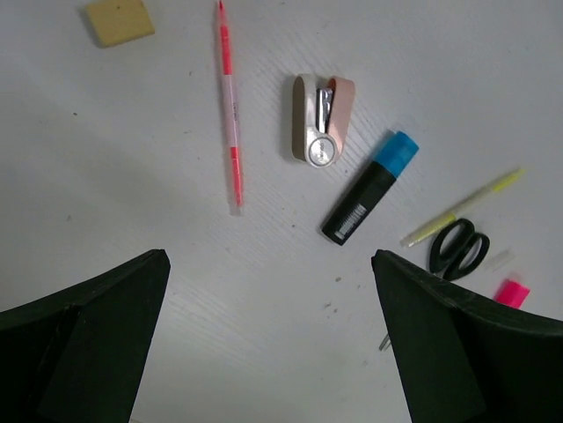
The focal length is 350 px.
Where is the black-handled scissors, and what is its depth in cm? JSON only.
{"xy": [446, 260], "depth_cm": 33.9}
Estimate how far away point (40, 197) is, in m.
0.225
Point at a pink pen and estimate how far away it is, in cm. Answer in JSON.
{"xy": [230, 90], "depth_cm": 23.5}
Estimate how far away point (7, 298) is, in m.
0.237
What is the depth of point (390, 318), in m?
0.126
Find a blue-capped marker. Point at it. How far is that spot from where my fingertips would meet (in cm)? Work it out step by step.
Where the fingertips would meet: at (270, 254), depth ≈ 14.9 cm
Blue-capped marker: at (390, 162), depth ≈ 27.9 cm
Ahead = object depth - fingertip depth = 27.9 - 14.9 = 13.0 cm
Right of the fingertips ≈ 9.2 cm
Down from the fingertips ≈ -6.0 cm
Total distance = √(ahead² + right² + down²) = √(13.0² + 9.2² + (-6.0)²) = 17.0 cm
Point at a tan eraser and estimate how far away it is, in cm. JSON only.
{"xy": [120, 21], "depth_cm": 20.1}
